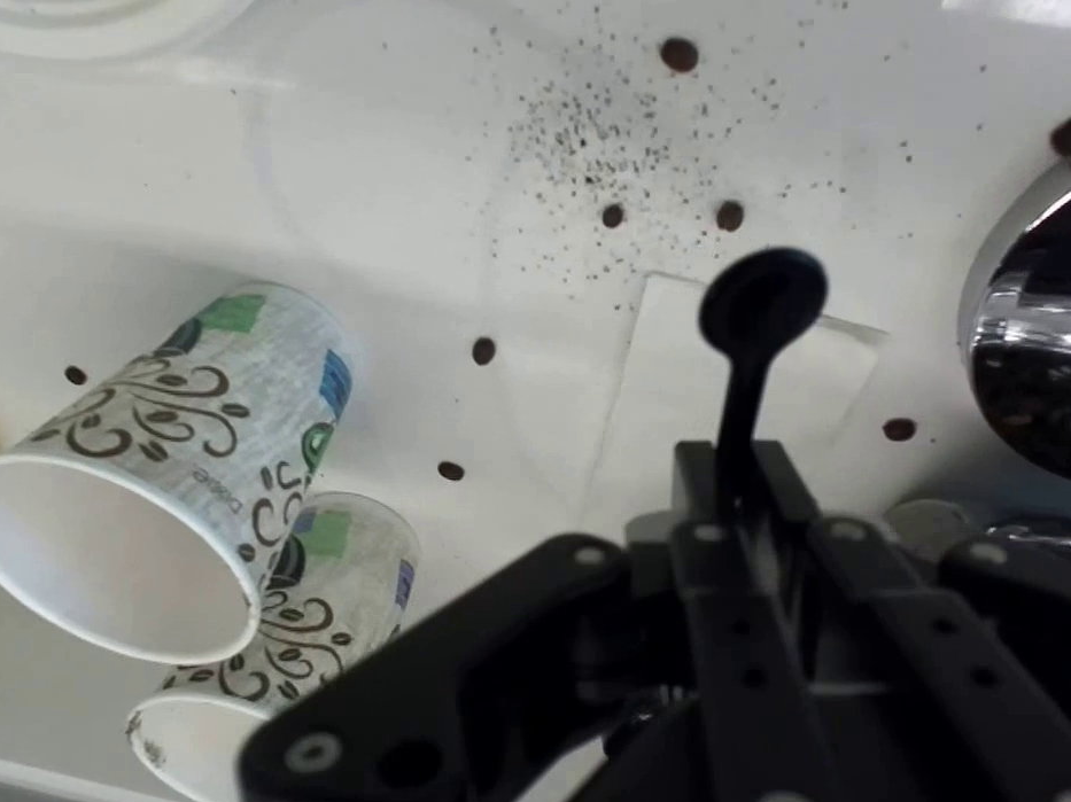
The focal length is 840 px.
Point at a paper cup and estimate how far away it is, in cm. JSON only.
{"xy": [130, 514], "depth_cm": 27.7}
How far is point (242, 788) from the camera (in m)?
0.08
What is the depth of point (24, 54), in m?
0.25
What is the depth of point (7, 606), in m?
0.44
